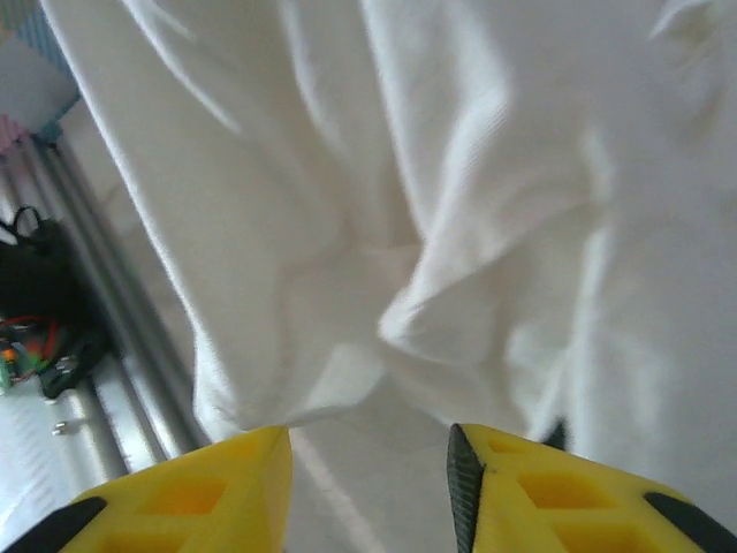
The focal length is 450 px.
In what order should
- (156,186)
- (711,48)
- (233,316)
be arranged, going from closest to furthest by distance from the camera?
(156,186) → (233,316) → (711,48)

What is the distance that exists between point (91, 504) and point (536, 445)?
0.07m

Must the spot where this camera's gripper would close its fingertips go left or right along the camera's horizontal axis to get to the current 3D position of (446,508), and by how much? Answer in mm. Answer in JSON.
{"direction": "right", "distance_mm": 38}

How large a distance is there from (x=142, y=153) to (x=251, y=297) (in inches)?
2.08

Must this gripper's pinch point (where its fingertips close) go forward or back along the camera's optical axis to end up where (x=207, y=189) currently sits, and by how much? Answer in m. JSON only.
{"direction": "forward", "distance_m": 0.027}

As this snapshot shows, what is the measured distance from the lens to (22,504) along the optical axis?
33.1 centimetres

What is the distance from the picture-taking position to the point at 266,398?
0.16 m

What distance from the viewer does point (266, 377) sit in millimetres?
159

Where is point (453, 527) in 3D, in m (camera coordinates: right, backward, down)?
(0.042, -0.210, 0.116)

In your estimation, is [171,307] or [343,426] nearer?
[343,426]

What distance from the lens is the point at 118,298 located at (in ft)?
1.23

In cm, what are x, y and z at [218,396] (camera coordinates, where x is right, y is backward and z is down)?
(-5.0, -15.7, 4.1)

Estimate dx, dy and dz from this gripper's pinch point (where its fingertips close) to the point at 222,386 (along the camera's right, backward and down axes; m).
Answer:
(-0.049, -0.059, 0.001)

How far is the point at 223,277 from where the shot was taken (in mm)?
133

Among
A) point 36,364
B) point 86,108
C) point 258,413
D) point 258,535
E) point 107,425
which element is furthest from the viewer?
point 86,108

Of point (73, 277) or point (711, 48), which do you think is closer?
point (711, 48)

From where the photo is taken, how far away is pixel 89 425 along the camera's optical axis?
0.33 metres

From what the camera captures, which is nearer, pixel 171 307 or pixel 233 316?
pixel 233 316

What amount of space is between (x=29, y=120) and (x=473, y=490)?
0.71m

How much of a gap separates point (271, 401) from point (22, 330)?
0.33m

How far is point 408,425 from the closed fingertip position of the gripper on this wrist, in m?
0.15

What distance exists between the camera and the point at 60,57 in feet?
1.84

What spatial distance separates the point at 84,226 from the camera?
0.44 m

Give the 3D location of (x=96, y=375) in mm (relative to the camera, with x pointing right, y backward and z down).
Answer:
(-209, -351, 76)

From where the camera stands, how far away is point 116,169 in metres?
0.46

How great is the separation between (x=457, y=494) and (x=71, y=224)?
0.48 metres

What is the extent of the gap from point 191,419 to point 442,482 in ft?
0.56
